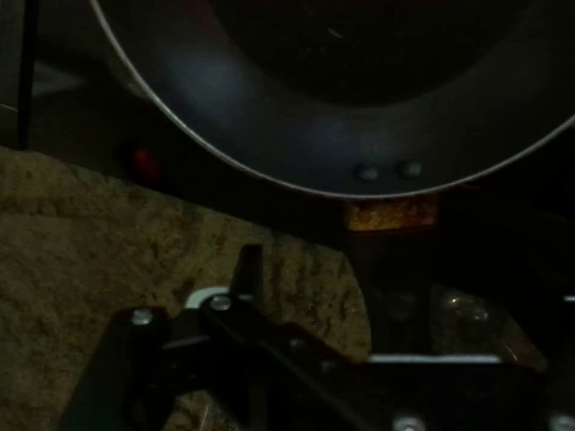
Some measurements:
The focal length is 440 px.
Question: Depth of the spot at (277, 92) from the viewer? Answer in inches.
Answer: approx. 7.6 inches

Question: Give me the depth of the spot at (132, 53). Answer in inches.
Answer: approx. 6.3 inches

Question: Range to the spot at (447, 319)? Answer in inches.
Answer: approx. 12.2 inches

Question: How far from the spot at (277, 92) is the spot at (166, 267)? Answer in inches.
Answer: approx. 6.6 inches

